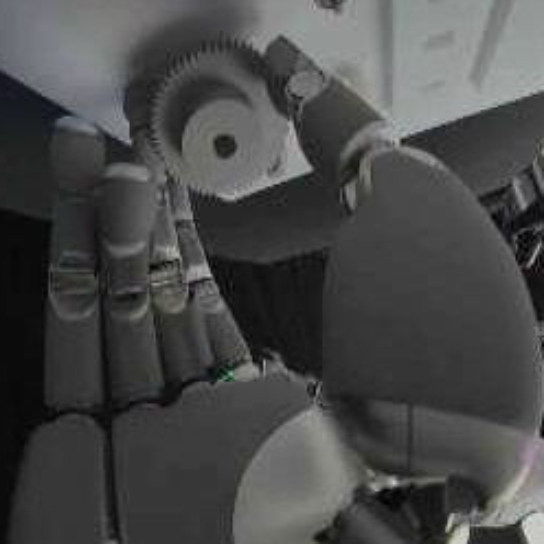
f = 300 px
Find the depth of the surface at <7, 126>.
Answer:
Approximately 122mm.
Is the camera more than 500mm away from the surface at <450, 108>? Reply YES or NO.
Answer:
NO.
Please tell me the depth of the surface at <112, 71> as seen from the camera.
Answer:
I'd estimate 109mm.
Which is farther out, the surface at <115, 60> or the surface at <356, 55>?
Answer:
The surface at <356, 55> is further away.
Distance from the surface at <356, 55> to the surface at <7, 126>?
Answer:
Just about 204mm.
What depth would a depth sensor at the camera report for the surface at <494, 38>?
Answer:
It's roughly 116mm from the lens.
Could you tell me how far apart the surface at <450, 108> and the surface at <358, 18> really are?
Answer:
My estimate is 129mm.
